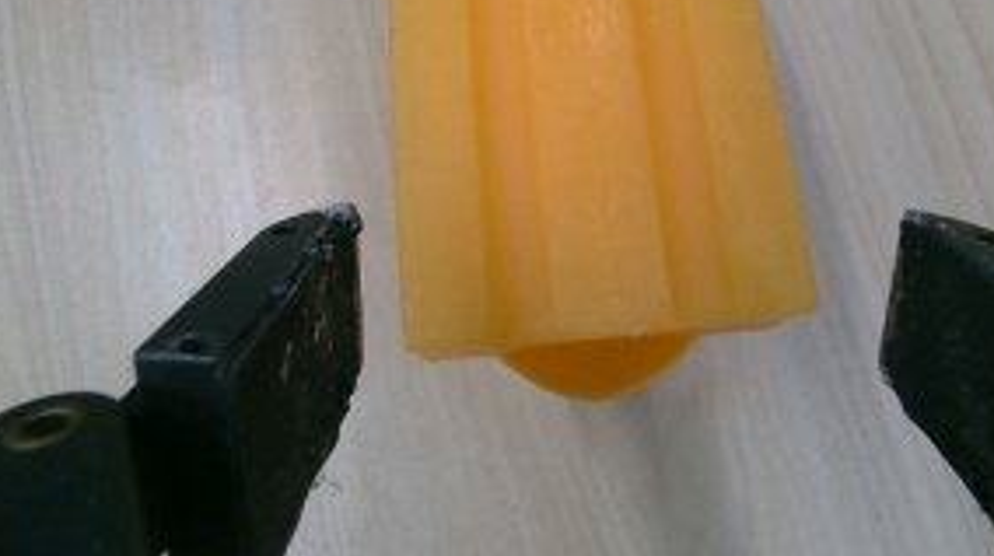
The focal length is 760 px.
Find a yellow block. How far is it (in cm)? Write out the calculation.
Position in the image: (596, 201)
Opposite edges: (396, 118), (776, 89)
Span in the image = √((776 - 396)² + (118 - 89)²) = 381 px
True span ≈ 6.9 cm
Distance from the camera = focal length × true span / span in the image = 760 × 6.9 / 381 = 13.8 cm
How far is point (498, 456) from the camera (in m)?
0.202
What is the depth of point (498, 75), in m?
0.138
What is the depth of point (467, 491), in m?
0.200
